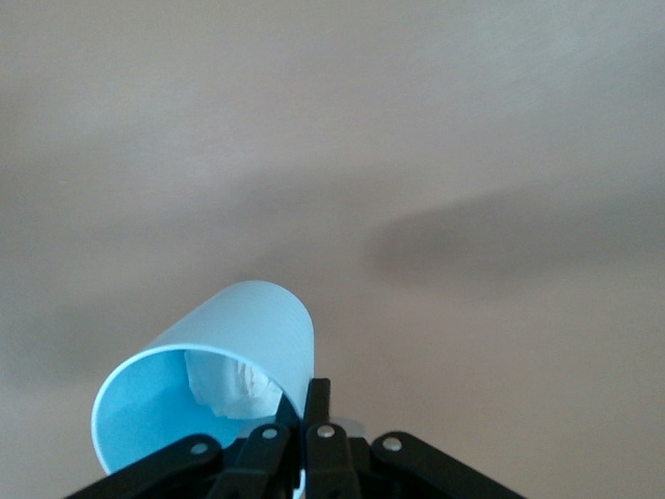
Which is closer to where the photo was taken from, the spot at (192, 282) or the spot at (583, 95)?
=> The spot at (583, 95).
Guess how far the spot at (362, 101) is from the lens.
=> 28.1 cm.
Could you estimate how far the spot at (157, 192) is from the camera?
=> 32.9 cm.
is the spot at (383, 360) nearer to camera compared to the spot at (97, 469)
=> Yes.
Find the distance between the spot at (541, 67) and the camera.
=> 25.4 cm.
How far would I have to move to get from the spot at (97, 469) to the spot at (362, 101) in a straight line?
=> 47.5 cm.
